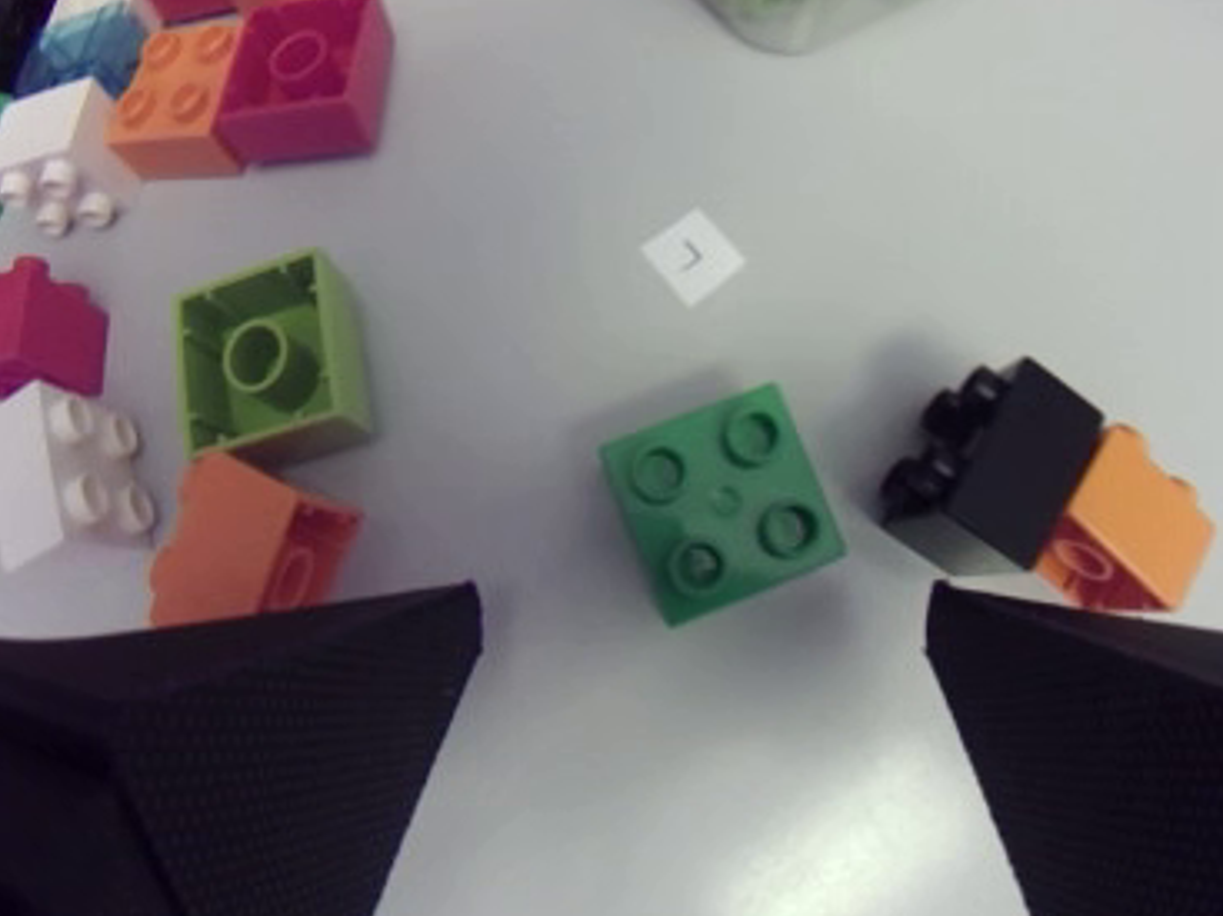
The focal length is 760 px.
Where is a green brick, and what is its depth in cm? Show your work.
Pixel: (728, 507)
Endpoints: (685, 413), (758, 592)
Size in the image = sqrt((758 - 685)^2 + (592 - 413)^2) = 193 px
Real size: about 3.1 cm
Depth = focal length * real size / size in the image = 760 * 3.1 / 193 = 12.2 cm
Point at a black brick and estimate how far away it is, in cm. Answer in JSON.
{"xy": [988, 461], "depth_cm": 11.4}
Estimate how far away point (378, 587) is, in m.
0.129
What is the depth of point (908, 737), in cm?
13.4
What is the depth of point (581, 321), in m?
0.144
